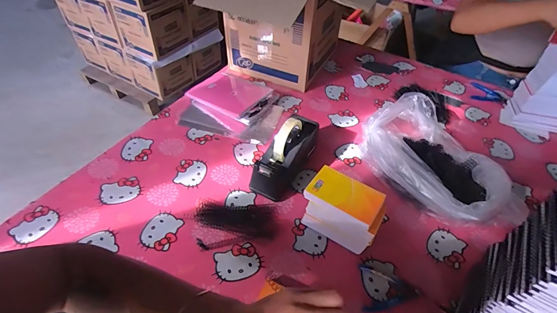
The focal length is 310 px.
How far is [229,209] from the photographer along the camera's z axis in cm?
68.2

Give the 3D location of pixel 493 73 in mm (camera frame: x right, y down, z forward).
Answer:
(754, -292, 1091)

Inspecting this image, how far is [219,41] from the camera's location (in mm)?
2470

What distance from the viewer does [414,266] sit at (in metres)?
0.60

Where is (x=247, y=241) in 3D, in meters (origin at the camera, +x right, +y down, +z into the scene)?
(-0.062, 0.170, 0.629)

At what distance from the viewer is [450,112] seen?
970 mm

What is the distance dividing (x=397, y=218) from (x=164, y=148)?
0.59m

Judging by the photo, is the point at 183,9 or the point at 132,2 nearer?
the point at 132,2

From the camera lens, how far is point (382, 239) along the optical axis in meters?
0.64

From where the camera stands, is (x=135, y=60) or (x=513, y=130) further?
(x=135, y=60)

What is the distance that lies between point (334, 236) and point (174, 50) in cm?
188.7

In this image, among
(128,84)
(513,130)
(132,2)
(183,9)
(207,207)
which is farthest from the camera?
(128,84)

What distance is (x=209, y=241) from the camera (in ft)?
2.06

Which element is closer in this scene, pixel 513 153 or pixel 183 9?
pixel 513 153

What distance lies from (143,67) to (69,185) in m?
1.68

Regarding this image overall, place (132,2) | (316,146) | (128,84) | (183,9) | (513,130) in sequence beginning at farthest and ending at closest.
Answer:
(128,84)
(183,9)
(132,2)
(513,130)
(316,146)

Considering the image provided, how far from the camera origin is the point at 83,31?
2.19m

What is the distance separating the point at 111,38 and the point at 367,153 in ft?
6.84

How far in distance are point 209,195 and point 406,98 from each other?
1.800 feet

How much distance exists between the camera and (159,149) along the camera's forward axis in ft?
2.63

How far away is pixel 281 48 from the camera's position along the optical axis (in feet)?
3.12

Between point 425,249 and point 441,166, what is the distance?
0.663 feet

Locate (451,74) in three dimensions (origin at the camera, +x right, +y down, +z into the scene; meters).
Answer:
(0.635, -0.301, 1.140)
